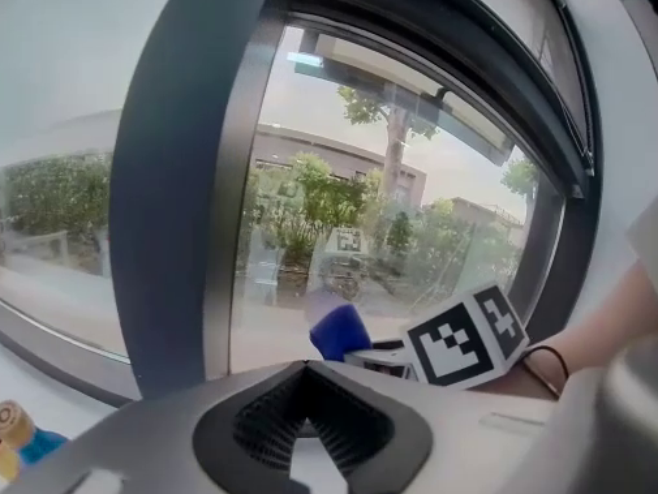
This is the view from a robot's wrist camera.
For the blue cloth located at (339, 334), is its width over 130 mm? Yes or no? No
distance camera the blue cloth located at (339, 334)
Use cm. 25.2 cm, roughly.
